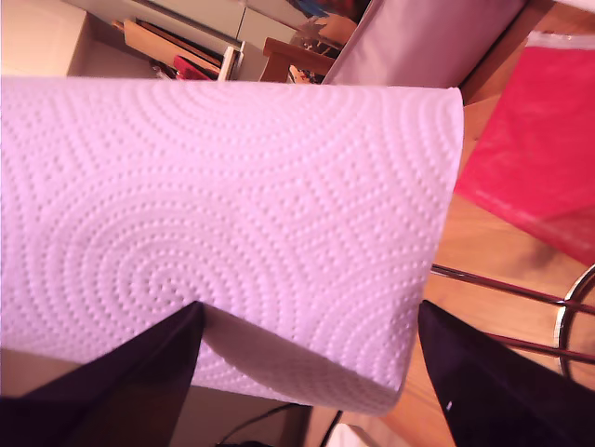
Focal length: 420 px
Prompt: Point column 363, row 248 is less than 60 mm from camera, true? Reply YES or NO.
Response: NO

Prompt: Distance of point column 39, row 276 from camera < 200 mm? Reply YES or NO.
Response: YES

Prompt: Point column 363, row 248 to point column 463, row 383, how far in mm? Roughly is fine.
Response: 47 mm

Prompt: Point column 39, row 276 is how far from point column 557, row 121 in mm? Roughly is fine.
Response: 386 mm

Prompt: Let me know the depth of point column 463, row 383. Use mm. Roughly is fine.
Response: 103 mm

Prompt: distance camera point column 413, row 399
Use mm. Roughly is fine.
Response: 427 mm

